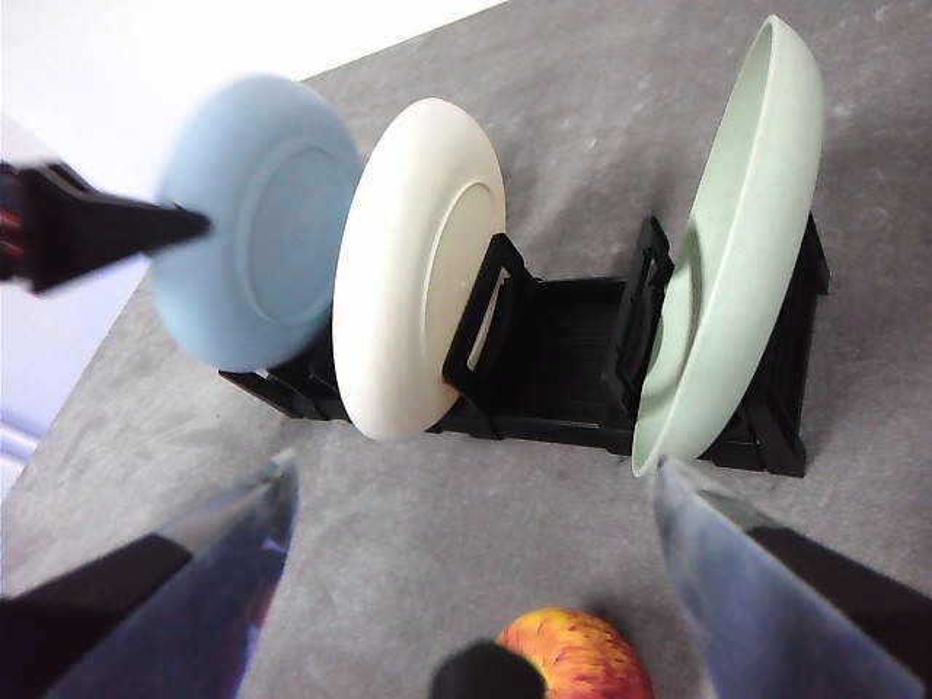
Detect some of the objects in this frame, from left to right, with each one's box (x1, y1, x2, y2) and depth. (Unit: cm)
- black dish rack: [220, 216, 830, 476]; 42.6 cm
- white plate: [333, 99, 505, 438]; 31.6 cm
- red yellow apple: [497, 607, 654, 699]; 26.7 cm
- white plate: [632, 16, 823, 475]; 20.3 cm

